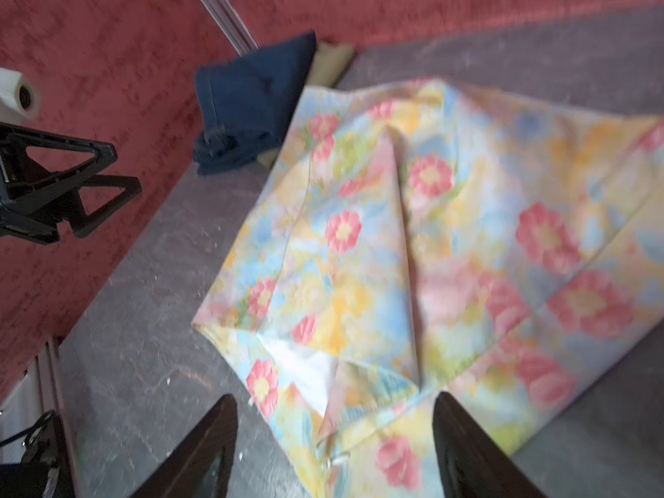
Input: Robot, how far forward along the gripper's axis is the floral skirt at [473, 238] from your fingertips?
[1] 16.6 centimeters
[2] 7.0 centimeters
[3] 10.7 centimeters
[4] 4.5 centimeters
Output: 1
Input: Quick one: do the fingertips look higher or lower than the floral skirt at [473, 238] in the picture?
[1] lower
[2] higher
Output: 1
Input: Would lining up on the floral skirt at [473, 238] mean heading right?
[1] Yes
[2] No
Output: 1
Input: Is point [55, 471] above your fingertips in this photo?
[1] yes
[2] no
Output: 2
